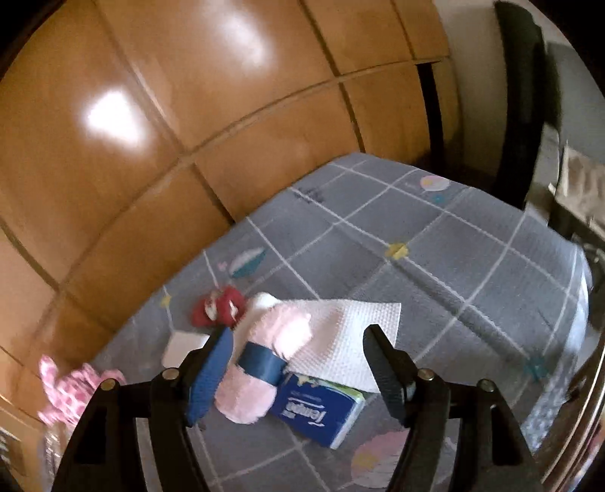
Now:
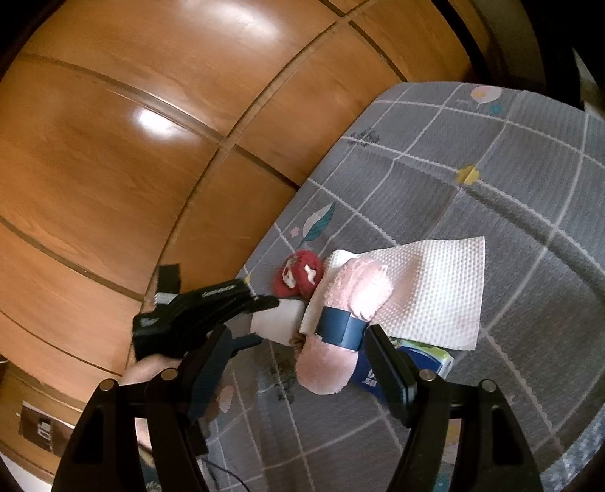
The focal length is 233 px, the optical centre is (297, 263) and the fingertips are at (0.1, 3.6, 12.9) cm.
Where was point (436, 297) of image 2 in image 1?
[353, 347]
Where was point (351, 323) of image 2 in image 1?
[272, 360]
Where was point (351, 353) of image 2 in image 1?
[270, 387]
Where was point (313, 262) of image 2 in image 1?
[238, 300]
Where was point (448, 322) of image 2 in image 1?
[362, 369]
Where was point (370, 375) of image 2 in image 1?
[289, 408]
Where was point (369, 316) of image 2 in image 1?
[289, 357]
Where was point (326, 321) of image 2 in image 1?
[249, 356]
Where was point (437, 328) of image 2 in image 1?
[352, 373]
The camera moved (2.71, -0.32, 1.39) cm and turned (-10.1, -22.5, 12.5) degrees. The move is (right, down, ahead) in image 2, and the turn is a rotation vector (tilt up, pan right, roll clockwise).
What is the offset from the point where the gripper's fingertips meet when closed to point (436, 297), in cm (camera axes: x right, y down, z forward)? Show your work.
Same point in image 1: (353, 347)
Lens distortion: too large to triangulate
Estimated depth ≈ 15.4 cm
Right of the camera ≈ 10.6 cm
Down from the camera ≈ 2.6 cm
From the fingertips = (right, down, depth) - fingertips = (10.6, 2.6, 15.4) - (0.1, 3.6, 12.9) = (10.5, -1.0, 2.5) cm
If I closed now, would that point be between the fingertips? no
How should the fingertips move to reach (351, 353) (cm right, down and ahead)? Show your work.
Same point in image 1: (270, 387)
Lens distortion: too large to triangulate
Estimated depth ≈ 17.5 cm
Right of the camera ≈ 4.4 cm
Down from the camera ≈ 7.3 cm
From the fingertips = (right, down, depth) - fingertips = (4.4, 7.3, 17.5) - (0.1, 3.6, 12.9) = (4.3, 3.7, 4.6) cm
If I closed now, would that point be between the fingertips? no
